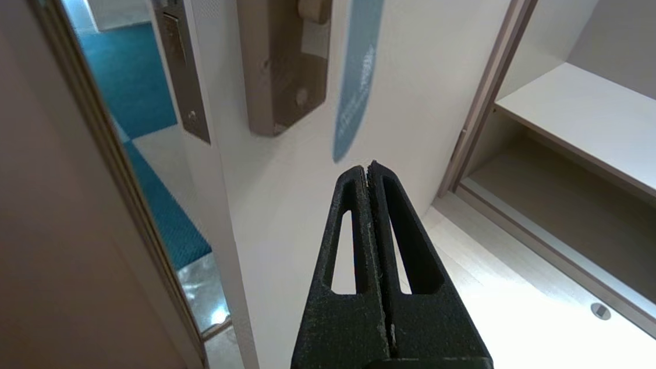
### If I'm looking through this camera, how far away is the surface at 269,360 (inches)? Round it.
Close to 24 in.

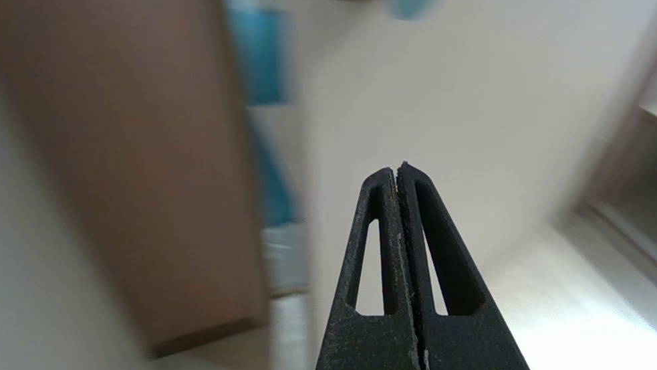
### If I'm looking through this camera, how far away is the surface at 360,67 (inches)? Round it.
Close to 19 in.

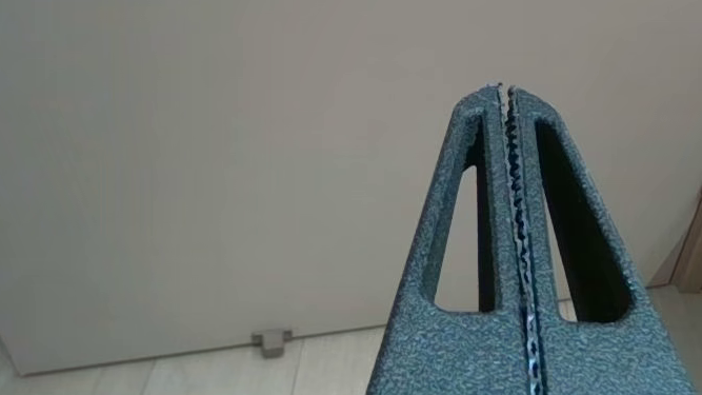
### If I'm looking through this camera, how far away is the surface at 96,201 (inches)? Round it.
Close to 31 in.

